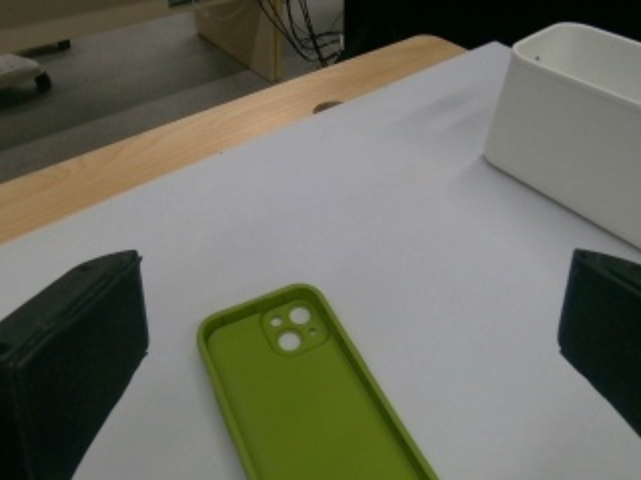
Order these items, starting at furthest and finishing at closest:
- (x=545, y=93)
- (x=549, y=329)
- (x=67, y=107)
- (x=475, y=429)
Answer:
(x=67, y=107)
(x=545, y=93)
(x=549, y=329)
(x=475, y=429)

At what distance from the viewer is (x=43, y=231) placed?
29.3 cm

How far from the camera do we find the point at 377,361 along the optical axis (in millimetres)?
243

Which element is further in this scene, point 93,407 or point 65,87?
point 65,87

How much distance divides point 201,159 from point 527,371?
304 millimetres

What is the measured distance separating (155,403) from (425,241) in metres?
0.200

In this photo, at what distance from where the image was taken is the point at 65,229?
11.61 inches

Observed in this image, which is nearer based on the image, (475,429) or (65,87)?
(475,429)

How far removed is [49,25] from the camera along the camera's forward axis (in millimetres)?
1126

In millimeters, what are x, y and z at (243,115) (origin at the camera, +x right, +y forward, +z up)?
(-79, 442, 128)

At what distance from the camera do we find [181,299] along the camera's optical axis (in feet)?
0.862

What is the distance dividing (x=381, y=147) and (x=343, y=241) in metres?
0.120

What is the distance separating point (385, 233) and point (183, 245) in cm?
14.1

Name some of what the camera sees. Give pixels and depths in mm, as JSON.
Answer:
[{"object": "green phone case", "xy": [307, 385], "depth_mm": 229}]

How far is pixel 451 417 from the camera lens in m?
0.224

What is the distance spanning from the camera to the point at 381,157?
0.372 metres

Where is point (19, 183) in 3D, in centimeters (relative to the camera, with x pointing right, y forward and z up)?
(-25.1, 35.2, 4.7)

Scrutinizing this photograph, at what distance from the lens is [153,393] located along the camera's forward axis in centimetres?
22.2
